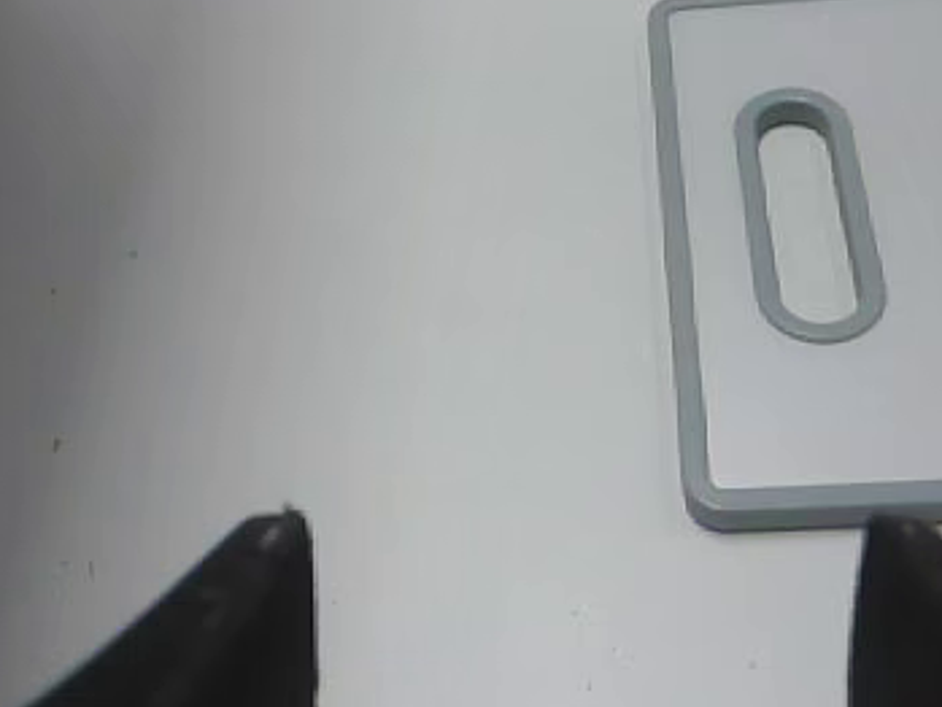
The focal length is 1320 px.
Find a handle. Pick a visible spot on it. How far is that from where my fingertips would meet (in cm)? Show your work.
Where the fingertips would meet: pixel (579, 617), depth ≈ 12.0 cm
Handle: pixel (773, 111), depth ≈ 47.5 cm
Forward = object depth - fingertip depth = 47.5 - 12.0 = 35.5 cm
Right of the fingertips ≈ 7.6 cm
Down from the fingertips ≈ -8.5 cm
Distance = √(forward² + right² + down²) = √(35.5² + 7.6² + (-8.5)²) = 37.3 cm
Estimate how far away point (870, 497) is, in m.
0.37
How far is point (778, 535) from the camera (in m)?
0.37
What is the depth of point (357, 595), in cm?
37.5
